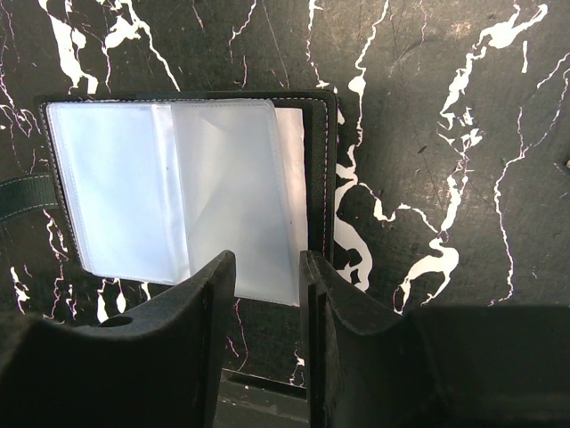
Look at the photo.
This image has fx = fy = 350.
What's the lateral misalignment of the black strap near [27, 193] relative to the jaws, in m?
Estimate: 0.137 m left.
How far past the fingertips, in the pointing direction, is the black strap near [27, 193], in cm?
The black strap near [27, 193]: 5.5 cm.
